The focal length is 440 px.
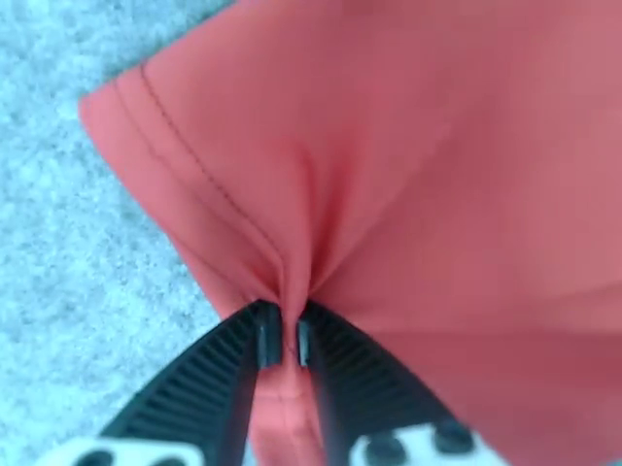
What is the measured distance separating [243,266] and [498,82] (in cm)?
7.8

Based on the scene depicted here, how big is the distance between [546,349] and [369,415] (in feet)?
0.219

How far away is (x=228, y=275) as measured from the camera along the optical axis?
0.383ft

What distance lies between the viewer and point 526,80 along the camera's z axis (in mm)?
105

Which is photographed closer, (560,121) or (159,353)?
(560,121)

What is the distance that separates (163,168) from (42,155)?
33mm

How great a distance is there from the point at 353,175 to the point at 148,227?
0.056 metres

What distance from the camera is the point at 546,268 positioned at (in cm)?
11.7

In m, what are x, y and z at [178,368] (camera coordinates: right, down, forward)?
(-0.029, 0.030, 0.098)

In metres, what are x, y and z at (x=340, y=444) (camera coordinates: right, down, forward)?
(0.006, 0.039, 0.081)

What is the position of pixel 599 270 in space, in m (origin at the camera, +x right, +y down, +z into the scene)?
(0.077, 0.010, 0.117)

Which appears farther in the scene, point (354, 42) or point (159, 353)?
point (159, 353)

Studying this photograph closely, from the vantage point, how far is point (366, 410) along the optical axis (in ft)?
0.285

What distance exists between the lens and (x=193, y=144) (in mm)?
107

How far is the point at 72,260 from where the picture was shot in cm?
12.1

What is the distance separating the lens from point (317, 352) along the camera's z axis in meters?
0.106

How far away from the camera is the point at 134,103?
105 millimetres

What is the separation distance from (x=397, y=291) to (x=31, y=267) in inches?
3.99

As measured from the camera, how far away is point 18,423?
0.453 feet

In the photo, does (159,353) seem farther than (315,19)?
Yes

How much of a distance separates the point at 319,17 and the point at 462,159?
48mm
